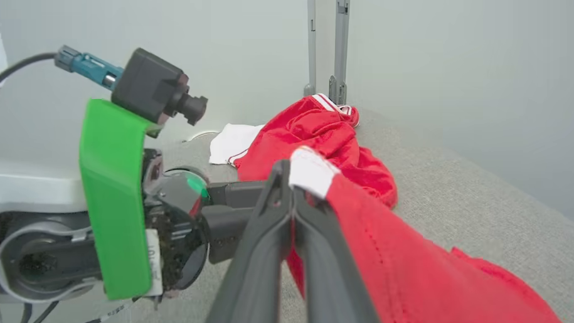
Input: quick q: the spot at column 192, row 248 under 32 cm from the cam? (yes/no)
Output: Yes.
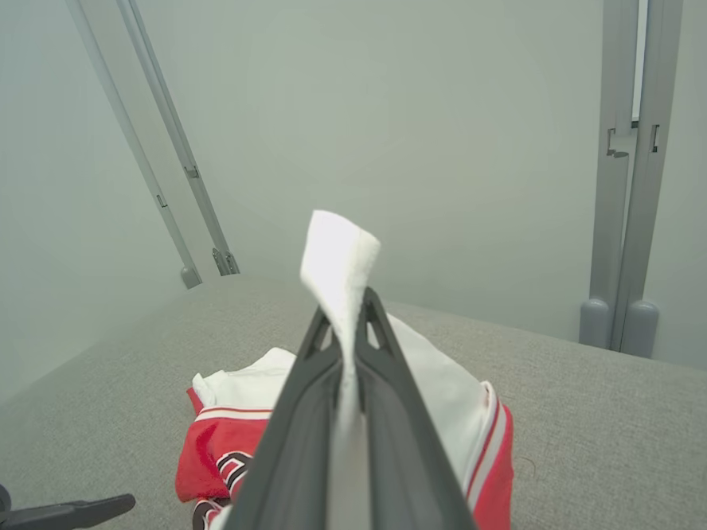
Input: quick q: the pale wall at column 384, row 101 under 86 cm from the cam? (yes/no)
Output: Yes.
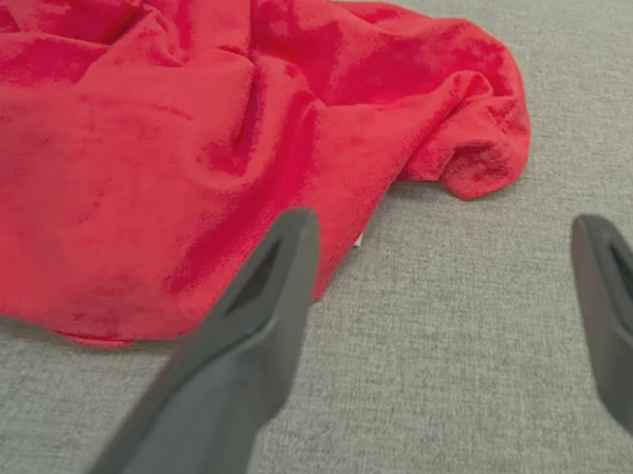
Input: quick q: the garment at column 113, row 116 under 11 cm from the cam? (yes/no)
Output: No.
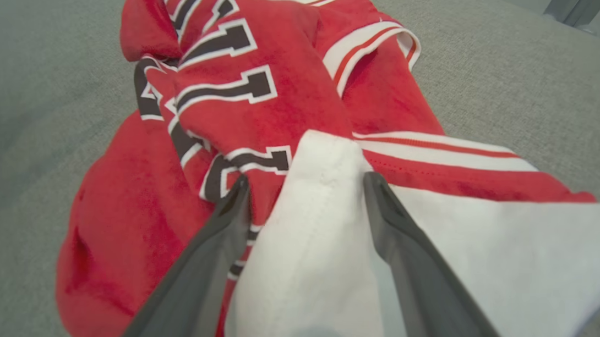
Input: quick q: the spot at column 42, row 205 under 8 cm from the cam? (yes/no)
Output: No.
